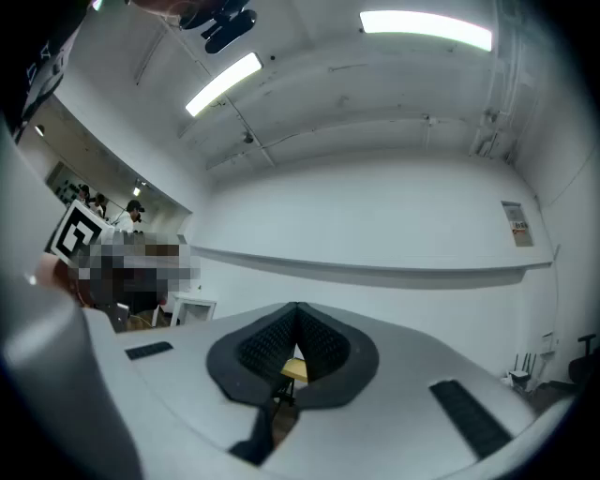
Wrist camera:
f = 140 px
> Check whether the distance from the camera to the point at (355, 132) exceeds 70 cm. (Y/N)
Y
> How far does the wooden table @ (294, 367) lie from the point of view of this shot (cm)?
65 cm
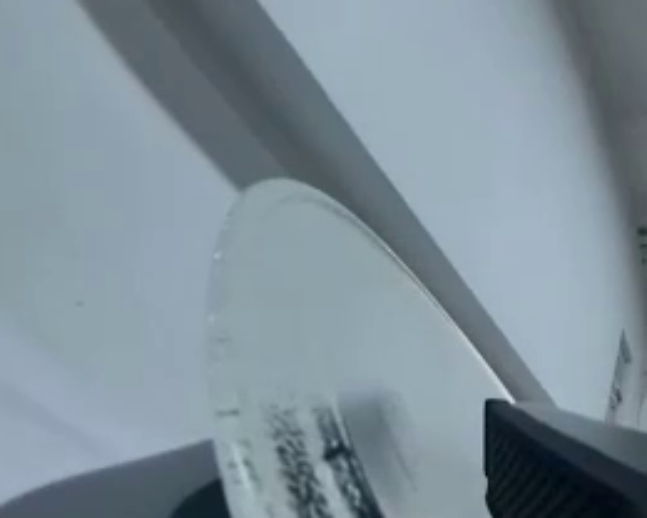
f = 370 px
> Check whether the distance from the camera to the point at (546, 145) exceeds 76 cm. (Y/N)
Y
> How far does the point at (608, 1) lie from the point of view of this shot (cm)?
121 cm
